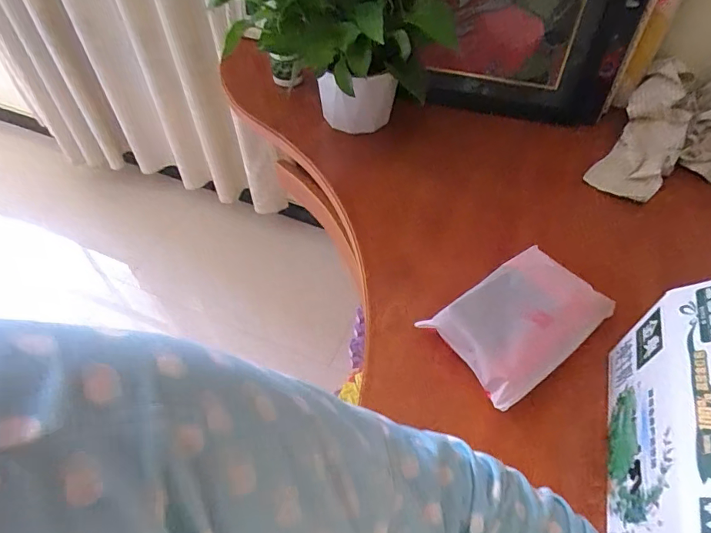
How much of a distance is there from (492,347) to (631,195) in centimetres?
45.0

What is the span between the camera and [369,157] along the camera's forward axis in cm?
94.7

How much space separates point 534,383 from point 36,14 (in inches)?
64.18

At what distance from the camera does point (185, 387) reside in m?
0.182

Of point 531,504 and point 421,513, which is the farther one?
point 531,504

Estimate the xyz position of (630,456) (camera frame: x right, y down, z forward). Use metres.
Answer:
(0.291, 0.201, 0.473)

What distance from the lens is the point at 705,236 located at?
0.784 metres

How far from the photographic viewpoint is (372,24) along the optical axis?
2.173 feet

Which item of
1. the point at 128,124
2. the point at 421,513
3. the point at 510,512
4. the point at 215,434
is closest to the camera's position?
the point at 215,434

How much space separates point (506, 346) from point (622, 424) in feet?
0.506

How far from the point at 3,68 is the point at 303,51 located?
159.0cm

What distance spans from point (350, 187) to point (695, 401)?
28.38 inches

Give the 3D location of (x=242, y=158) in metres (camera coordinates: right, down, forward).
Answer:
(-0.358, -0.341, 1.537)

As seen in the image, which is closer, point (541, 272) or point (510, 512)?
point (510, 512)

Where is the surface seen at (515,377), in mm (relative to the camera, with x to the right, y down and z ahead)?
(192, 134, 548)

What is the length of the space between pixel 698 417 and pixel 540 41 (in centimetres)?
72.0

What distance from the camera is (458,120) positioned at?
897 mm

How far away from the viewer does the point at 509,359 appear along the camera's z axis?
0.561m

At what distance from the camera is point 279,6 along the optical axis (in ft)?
2.358

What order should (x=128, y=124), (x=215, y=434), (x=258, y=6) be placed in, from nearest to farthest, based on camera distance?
(x=215, y=434)
(x=258, y=6)
(x=128, y=124)

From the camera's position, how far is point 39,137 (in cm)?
232.9

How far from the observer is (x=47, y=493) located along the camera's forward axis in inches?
5.67

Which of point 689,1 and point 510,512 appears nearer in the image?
point 510,512
